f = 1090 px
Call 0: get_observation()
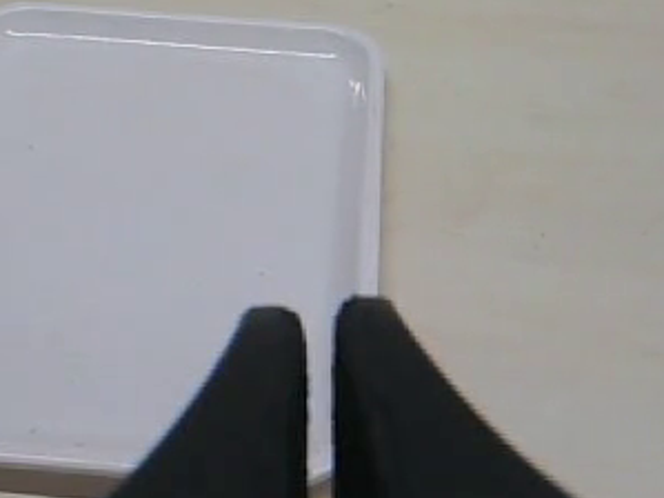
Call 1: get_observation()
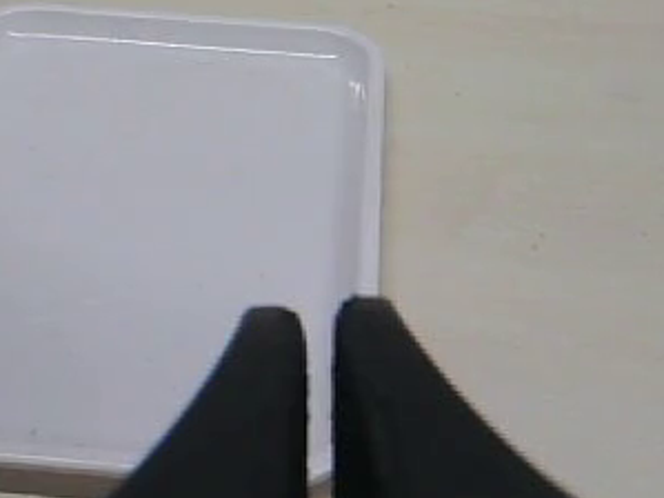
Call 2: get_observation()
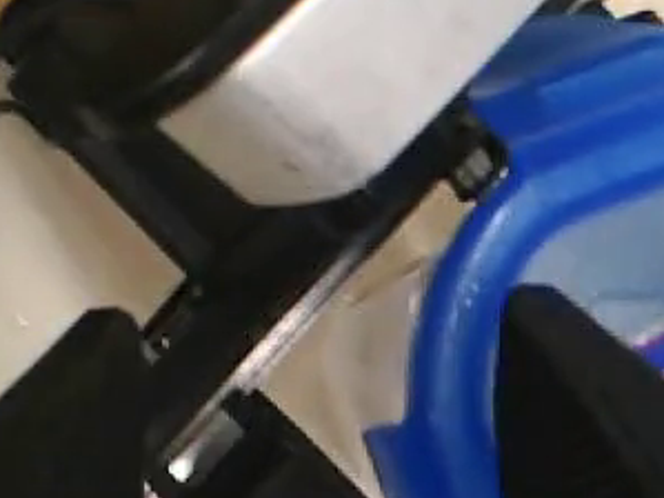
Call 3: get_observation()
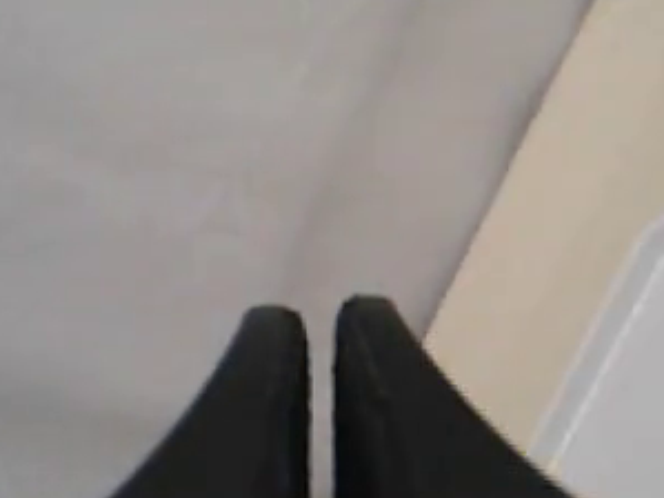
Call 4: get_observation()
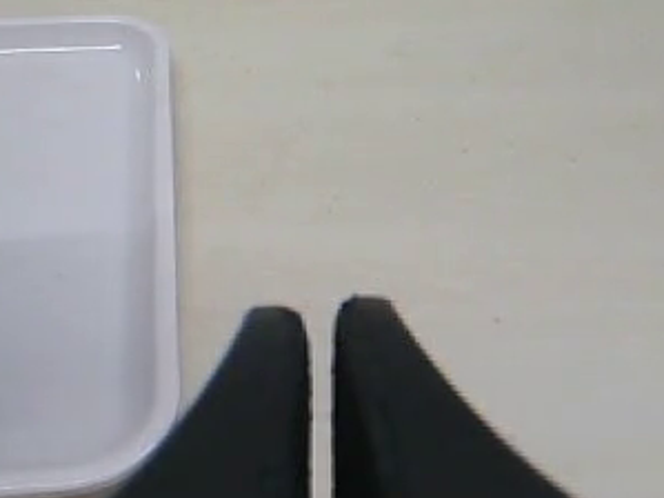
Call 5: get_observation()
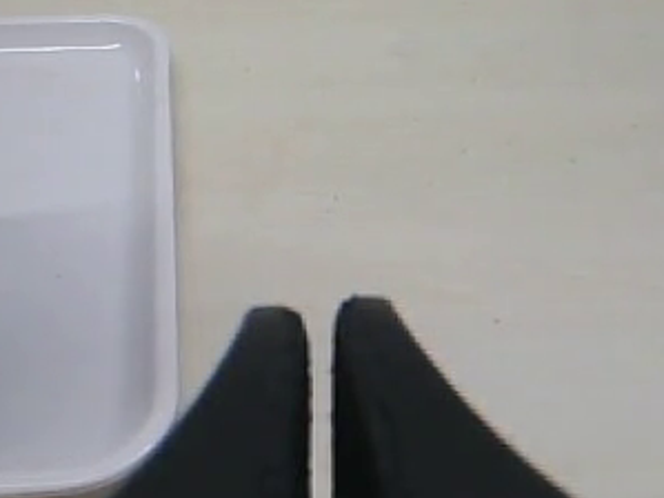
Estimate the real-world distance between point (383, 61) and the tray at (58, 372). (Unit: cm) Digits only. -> 23.7
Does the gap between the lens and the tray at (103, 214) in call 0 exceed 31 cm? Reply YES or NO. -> YES
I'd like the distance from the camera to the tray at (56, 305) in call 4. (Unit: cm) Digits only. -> 38.5
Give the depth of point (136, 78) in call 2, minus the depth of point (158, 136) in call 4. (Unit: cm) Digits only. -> -33.8
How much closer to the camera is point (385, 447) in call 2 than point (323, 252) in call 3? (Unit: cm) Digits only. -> 65.3
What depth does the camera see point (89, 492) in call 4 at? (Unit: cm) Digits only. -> 32.2
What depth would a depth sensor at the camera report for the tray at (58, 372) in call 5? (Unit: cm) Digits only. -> 36.3
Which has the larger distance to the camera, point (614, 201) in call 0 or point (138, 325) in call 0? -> point (614, 201) in call 0
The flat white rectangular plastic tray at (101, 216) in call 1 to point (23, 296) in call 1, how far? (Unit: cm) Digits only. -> 4.9
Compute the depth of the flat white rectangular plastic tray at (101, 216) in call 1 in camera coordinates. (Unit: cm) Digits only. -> 42.3
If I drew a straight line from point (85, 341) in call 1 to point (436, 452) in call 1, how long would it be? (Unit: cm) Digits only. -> 30.5
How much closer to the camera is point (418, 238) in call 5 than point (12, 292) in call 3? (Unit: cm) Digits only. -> 32.5
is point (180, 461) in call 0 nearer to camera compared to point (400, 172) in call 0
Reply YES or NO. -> YES
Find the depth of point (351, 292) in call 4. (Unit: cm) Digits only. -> 40.1
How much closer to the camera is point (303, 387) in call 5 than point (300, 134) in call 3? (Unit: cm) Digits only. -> 64.4
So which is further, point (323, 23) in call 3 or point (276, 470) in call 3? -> point (323, 23) in call 3
